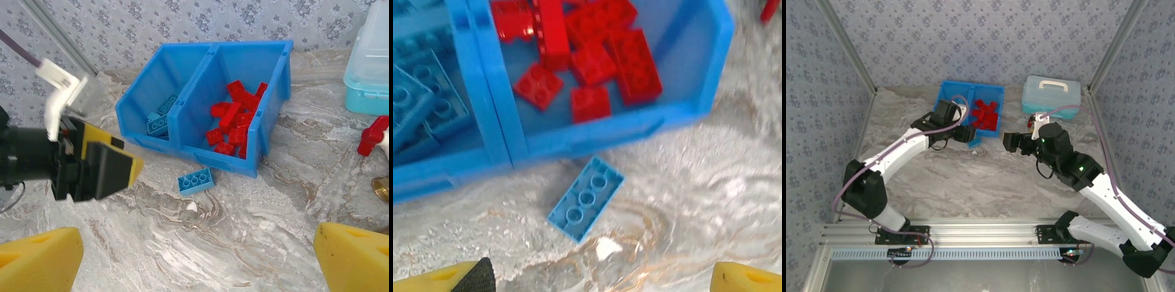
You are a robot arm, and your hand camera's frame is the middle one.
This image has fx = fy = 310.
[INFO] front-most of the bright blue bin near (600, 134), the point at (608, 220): bright blue bin near (600, 134)
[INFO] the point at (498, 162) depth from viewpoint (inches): 8
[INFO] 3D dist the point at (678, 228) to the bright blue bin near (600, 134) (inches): 5
